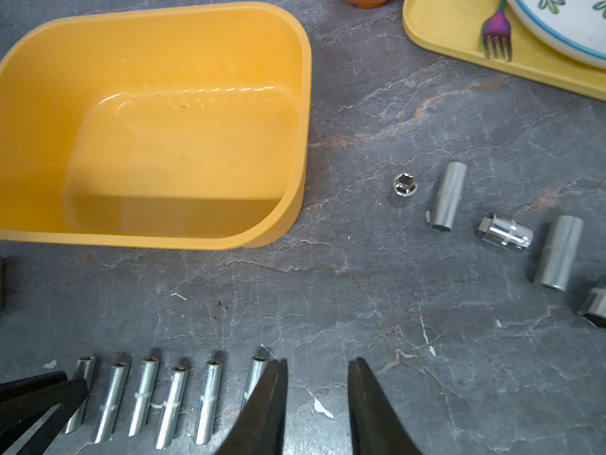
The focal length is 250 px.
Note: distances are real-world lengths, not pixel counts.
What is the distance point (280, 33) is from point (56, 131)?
0.724 ft

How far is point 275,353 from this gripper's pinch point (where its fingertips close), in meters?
0.105

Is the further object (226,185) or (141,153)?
(141,153)

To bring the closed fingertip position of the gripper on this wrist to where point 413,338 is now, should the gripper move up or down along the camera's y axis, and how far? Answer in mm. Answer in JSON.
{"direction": "down", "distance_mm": 22}

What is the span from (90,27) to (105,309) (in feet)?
0.695

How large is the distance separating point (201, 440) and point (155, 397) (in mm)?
49

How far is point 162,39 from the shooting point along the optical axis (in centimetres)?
21.0

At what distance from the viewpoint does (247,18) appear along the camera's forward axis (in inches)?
7.33

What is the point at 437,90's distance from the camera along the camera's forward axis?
0.213 m

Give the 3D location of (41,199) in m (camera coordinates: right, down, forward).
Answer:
(-0.226, -0.023, 0.233)

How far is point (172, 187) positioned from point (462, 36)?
0.932 ft

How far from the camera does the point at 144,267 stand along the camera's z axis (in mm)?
224

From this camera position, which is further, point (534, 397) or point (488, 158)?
point (488, 158)

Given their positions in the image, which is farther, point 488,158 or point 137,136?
point 137,136

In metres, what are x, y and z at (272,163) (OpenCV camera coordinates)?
(-0.026, -0.051, 0.221)

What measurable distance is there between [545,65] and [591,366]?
0.693 feet

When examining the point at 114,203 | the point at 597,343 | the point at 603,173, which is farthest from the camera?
the point at 114,203

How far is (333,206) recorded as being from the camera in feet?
0.679

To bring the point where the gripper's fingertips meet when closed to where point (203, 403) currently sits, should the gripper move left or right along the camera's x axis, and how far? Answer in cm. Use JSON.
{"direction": "left", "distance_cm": 7.5}

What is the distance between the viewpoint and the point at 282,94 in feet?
0.757

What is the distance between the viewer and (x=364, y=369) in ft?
0.274

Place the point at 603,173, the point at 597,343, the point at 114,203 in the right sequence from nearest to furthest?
the point at 597,343, the point at 603,173, the point at 114,203

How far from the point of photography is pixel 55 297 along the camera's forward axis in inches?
9.14

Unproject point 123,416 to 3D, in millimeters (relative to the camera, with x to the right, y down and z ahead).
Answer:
(-134, 132, 199)

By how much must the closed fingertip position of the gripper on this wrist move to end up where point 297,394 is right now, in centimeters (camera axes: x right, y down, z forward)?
(-0.9, 6.0, 8.6)

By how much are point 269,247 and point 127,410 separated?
0.509 ft

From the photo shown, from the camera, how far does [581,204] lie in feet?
0.572
